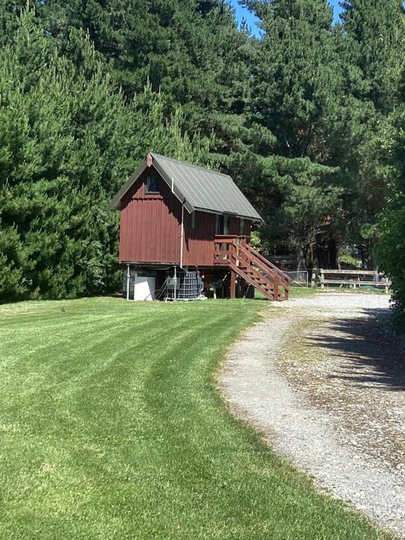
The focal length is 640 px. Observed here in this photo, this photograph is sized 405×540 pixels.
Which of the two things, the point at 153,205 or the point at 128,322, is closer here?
the point at 128,322

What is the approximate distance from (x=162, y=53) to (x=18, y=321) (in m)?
28.8

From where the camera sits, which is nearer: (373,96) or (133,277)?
(133,277)

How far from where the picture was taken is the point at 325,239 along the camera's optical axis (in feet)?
140

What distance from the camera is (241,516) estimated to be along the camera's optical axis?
4.64 meters

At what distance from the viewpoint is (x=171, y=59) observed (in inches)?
1525

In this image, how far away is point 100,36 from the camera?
1575 inches

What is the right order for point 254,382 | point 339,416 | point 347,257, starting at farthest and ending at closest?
point 347,257
point 254,382
point 339,416

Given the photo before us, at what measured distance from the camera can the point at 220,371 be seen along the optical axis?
9.91 metres

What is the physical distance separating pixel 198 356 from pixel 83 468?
548cm

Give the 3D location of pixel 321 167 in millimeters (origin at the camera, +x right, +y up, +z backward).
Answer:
(6299, 5414, -33492)

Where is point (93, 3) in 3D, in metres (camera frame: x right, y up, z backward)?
(-7.05, 17.21, -39.99)

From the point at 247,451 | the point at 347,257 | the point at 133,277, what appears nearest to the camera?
the point at 247,451

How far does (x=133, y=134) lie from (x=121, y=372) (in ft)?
70.2

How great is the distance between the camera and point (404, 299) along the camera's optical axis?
1377 centimetres

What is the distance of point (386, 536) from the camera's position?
14.5 ft

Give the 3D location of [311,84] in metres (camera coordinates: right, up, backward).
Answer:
(5.79, 9.87, -33.29)

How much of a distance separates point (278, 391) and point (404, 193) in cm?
688

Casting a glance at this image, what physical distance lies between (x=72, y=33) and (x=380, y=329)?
27.2 metres

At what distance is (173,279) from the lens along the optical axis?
81.7 ft

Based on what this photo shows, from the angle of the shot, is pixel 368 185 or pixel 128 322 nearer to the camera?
pixel 128 322

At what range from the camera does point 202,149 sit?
35.7 m

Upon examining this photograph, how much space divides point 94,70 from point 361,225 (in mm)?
18060
